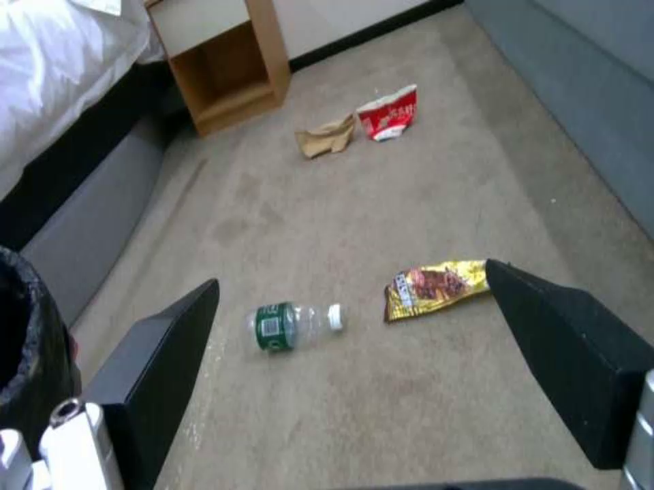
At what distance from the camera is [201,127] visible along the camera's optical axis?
1500 millimetres

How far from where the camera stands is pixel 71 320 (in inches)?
34.94

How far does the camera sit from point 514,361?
0.450 m

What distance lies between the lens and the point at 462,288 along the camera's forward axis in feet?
1.745

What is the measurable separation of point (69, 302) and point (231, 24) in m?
0.895

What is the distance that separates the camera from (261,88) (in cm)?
143.9

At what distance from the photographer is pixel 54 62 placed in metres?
0.899

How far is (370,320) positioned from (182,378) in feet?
1.627

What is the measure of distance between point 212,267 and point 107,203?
1.548ft

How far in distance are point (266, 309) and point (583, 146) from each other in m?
0.629

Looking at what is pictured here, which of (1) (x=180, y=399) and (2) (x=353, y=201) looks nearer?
(1) (x=180, y=399)

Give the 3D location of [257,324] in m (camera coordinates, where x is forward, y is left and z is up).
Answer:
(0.573, 0.116, -0.105)

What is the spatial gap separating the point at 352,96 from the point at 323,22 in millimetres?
503

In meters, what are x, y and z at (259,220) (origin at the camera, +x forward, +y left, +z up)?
(0.905, 0.177, 0.042)

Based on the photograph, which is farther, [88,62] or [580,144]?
[88,62]

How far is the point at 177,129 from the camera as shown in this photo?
5.662ft

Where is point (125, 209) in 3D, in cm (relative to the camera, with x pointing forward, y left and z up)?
(111.6, 66.2, 8.2)

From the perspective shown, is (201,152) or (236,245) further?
(201,152)

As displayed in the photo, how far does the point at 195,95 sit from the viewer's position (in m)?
1.492

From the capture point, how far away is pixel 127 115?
1.218m

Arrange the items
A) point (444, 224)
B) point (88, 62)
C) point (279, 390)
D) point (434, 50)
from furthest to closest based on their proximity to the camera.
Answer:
point (434, 50) → point (88, 62) → point (444, 224) → point (279, 390)

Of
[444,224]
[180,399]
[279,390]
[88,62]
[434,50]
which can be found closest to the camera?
[180,399]

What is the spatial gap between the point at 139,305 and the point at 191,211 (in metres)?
0.307
